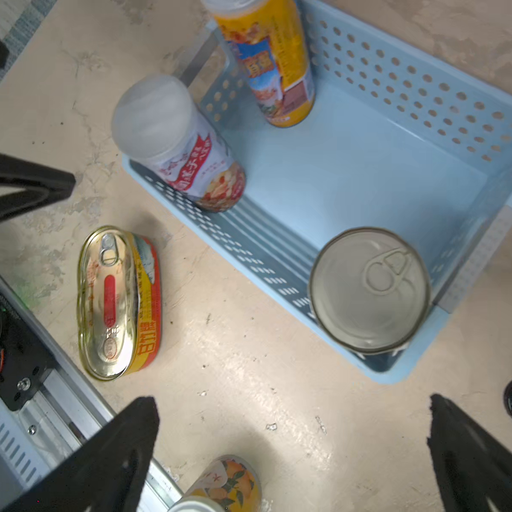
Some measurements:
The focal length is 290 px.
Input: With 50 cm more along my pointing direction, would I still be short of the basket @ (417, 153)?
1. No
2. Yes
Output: 1
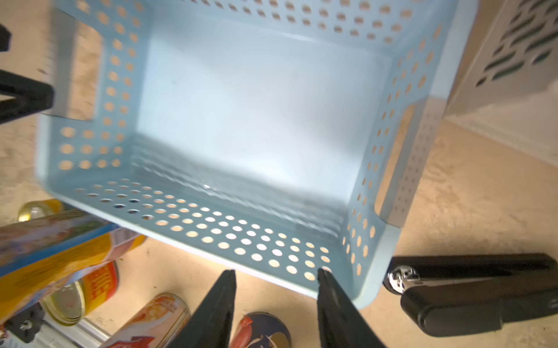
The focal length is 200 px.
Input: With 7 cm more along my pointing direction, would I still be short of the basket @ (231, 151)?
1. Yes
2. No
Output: 1
